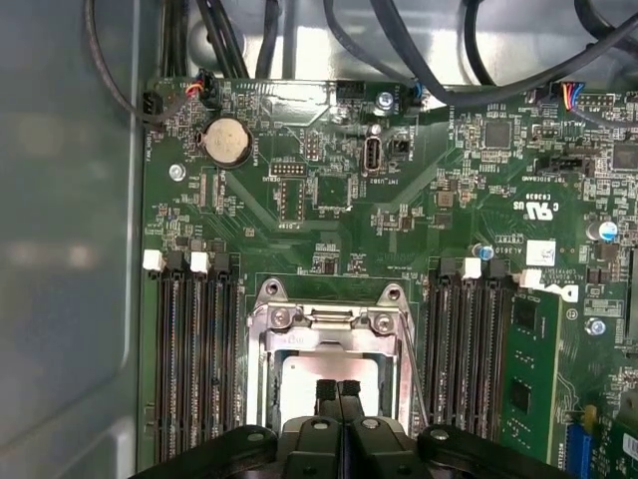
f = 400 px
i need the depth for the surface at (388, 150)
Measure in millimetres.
Somewhere near 180mm.
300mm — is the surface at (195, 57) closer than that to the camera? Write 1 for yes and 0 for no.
1
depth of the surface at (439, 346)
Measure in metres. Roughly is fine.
Roughly 0.18m.
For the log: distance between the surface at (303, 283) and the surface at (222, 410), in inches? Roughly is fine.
3in or so.
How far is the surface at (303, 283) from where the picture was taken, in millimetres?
Somewhere near 183mm.
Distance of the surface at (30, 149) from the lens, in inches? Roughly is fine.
5in, roughly.
